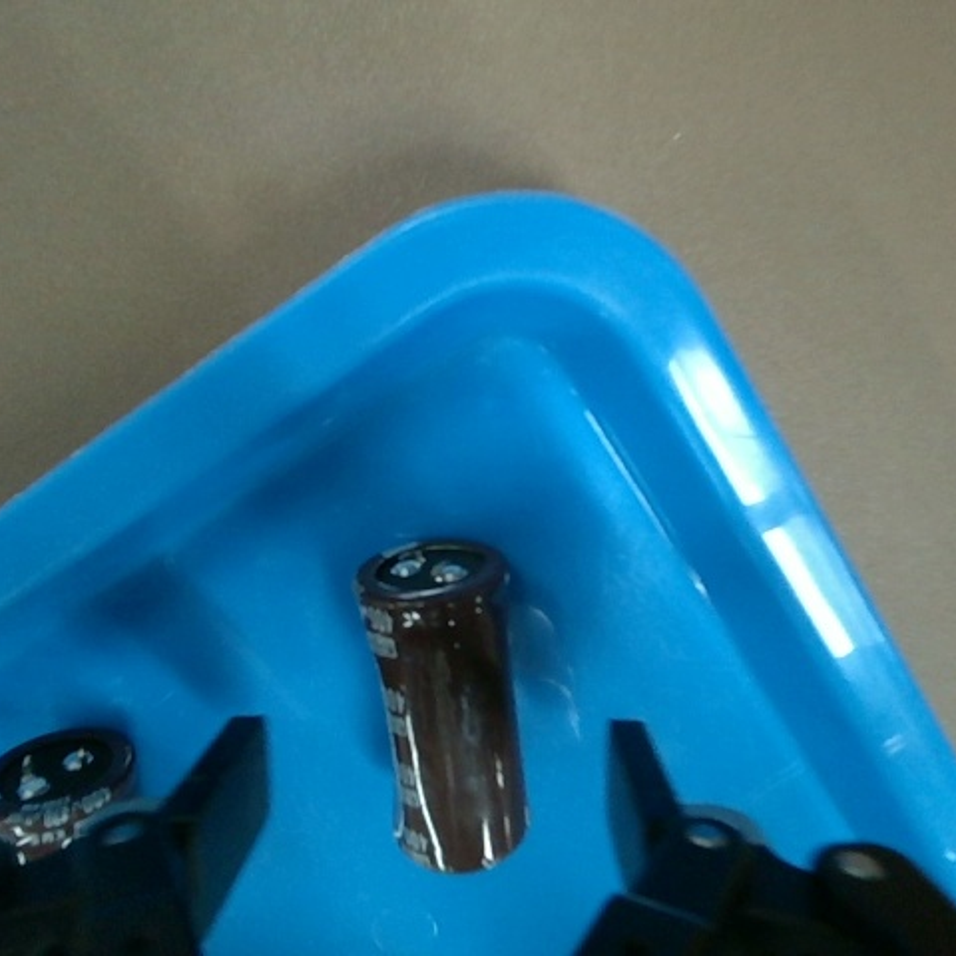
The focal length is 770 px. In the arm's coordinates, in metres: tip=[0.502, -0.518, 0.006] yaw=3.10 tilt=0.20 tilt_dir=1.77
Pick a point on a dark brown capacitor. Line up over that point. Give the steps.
Dark brown capacitor: at (445, 717)
Where the gripper would land: (435, 778)
Gap right in the picture ≈ 0.003 m
Gap up in the picture ≈ 0.024 m
Picture right, in the arm's axes = (cos(yaw), sin(yaw)) = (cos(3.10), sin(3.10)) = (-0.999, 0.042)
Picture up, in the arm's axes = (-sin(yaw), cos(yaw)) = (-0.042, -0.999)
Move = gap right × picture right + gap up × picture up = 0.003 × (-0.999, 0.042) + 0.024 × (-0.042, -0.999) = (-0.004, -0.024) m
New position = tip + move = (0.502, -0.518) + (-0.004, -0.024) = (0.498, -0.542) m
Distance to move = √((-0.004)² + (-0.024)²) = 0.024 m
Lined up to begin with (within 0.02 m)? 0.024 ≥ 0.02, so no
